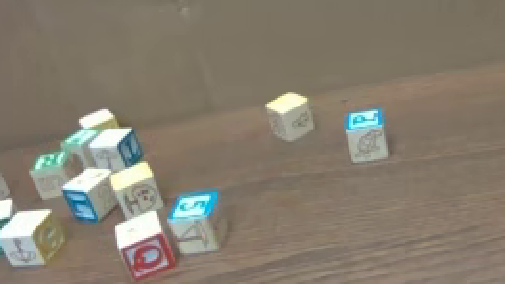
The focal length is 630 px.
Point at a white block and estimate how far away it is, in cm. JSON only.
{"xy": [367, 121], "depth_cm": 48.2}
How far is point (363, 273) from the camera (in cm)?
37.8
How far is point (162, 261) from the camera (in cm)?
42.1
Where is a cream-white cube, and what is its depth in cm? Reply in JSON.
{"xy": [290, 118], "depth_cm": 54.0}
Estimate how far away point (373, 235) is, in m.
0.410
